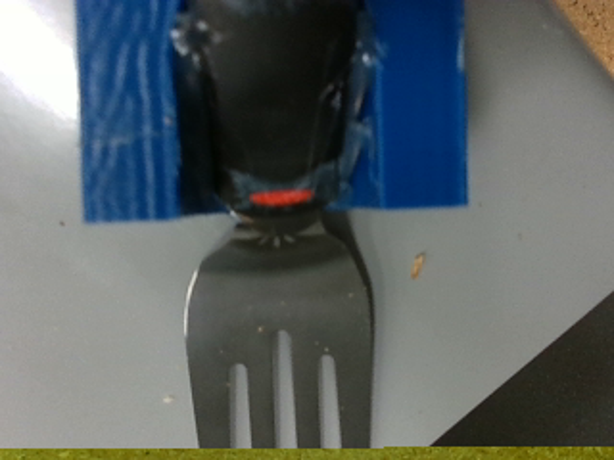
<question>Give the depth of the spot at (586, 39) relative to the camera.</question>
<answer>It's 12.9 centimetres away.</answer>
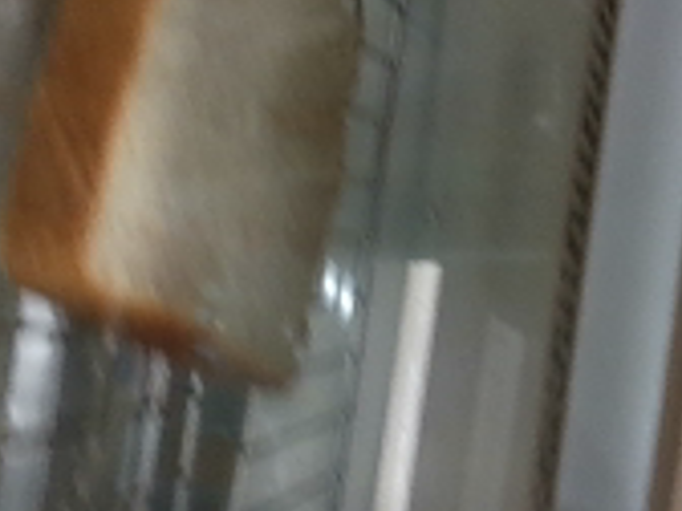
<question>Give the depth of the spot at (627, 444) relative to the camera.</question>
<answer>It's 16.9 centimetres away.</answer>
